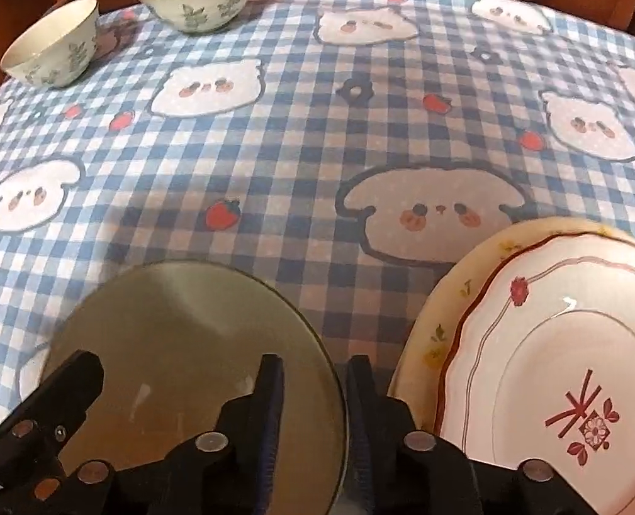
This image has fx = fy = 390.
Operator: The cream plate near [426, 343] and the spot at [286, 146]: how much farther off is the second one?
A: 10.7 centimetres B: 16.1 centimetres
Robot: A
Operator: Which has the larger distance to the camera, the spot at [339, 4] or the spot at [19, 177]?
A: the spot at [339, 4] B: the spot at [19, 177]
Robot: A
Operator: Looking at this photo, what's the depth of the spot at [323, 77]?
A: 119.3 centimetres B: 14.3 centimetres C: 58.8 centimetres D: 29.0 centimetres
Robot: D
